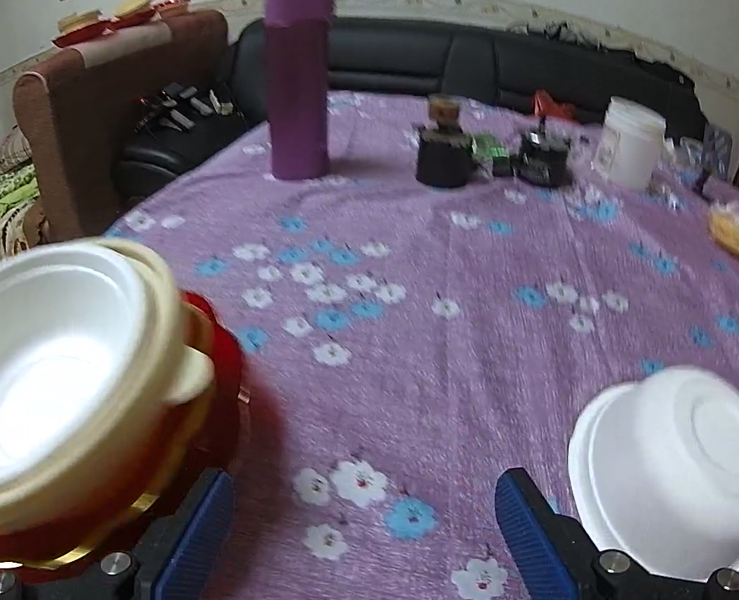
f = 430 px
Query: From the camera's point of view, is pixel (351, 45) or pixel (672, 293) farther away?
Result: pixel (351, 45)
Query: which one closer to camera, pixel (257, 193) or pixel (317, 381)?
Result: pixel (317, 381)
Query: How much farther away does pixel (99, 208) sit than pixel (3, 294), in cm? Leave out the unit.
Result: 104.9
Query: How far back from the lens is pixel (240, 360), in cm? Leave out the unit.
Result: 19.6
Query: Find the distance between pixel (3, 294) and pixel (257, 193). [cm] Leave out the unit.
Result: 27.8
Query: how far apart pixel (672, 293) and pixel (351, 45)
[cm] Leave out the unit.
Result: 144.6
